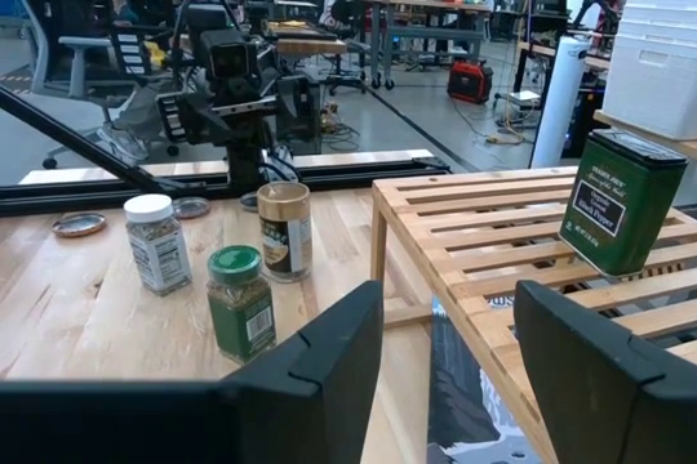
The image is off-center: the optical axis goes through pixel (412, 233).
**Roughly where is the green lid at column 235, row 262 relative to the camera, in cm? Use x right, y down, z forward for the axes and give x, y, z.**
[-14.9, 2.8, 36.2]

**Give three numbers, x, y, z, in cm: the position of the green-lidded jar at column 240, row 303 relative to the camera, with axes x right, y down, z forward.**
[-14.6, 6.4, 36.3]

